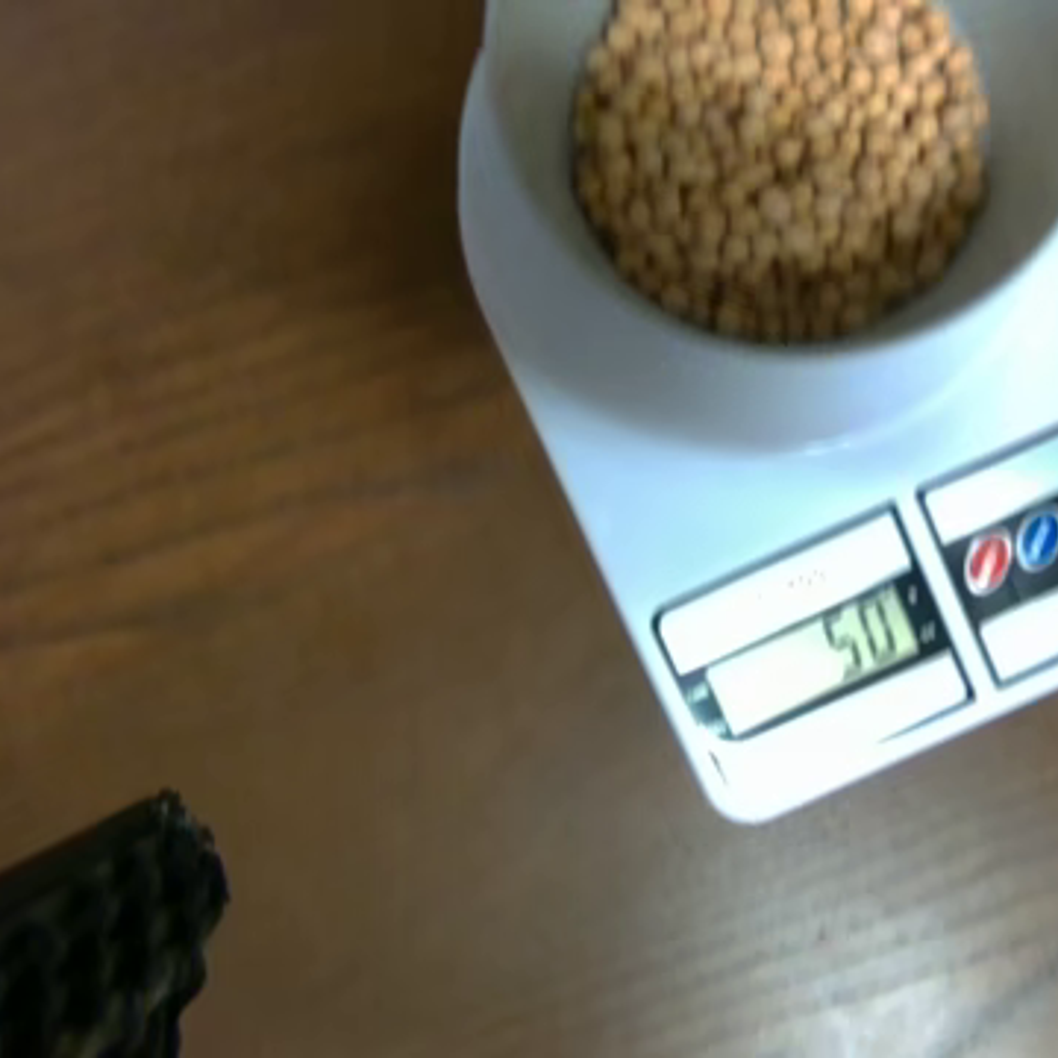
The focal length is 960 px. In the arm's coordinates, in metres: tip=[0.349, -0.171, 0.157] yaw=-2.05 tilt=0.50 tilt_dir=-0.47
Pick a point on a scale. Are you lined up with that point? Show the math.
Scale: pixel (874, 583)
Going straight down, the gripper lands at: (670, 691)
Offset right in the picture ≈ 0.051 m
Offset up in the picture ≈ 0.028 m
Picture right, in the arm's axes = (cos(yaw), sin(yaw)) = (cos(-2.05), sin(-2.05)) = (-0.461, -0.887)
Picture up, in the arm's axes = (-sin(yaw), cos(yaw)) = (0.887, -0.461)
Move = offset right × picture right + offset up × picture up = 0.051 × (-0.461, -0.887) + 0.028 × (0.887, -0.461) = (0.001, -0.058) m
New position = tip + move = (0.349, -0.171) + (0.001, -0.058) = (0.350, -0.229) m
Distance to move = √(0.001² + (-0.058)²) = 0.058 m
Lined up (within 0.02 m)? 0.058 ≥ 0.02, so no
